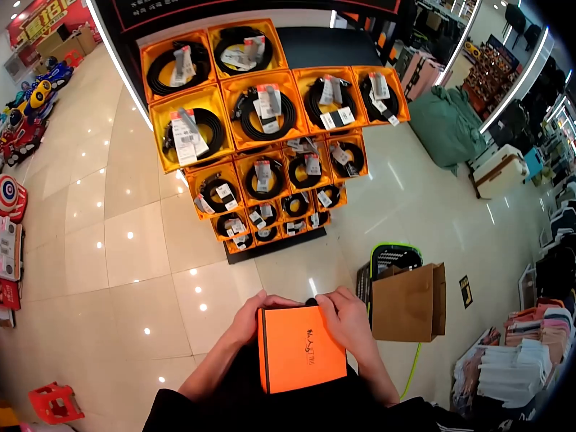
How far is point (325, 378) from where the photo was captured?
30.0 centimetres

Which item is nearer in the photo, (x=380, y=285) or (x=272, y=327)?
(x=272, y=327)

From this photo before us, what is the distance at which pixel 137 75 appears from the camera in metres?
0.305

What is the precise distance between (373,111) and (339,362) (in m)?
0.531

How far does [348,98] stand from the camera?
44.5 centimetres

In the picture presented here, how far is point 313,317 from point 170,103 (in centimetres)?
47.9

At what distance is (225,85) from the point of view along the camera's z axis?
373 millimetres

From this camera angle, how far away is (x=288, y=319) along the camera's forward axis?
0.333 meters

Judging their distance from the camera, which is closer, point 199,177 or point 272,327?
point 272,327

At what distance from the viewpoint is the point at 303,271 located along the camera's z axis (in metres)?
1.323

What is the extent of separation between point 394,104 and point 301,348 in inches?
22.89

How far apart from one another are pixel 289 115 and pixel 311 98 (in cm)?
6.2

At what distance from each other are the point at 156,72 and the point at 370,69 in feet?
1.606

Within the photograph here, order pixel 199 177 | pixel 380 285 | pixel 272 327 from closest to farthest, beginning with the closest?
pixel 272 327, pixel 199 177, pixel 380 285

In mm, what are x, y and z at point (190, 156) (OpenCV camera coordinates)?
(-185, -116, 386)

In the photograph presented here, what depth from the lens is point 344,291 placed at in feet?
1.238

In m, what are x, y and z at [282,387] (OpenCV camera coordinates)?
(0.001, 0.272, 0.275)

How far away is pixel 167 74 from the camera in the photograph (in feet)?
1.172

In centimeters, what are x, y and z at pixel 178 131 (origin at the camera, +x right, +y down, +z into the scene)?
(-20.4, -16.3, 36.3)

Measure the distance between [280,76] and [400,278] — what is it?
796mm

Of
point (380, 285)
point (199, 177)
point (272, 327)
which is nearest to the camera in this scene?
point (272, 327)

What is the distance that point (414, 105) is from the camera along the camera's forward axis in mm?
1751
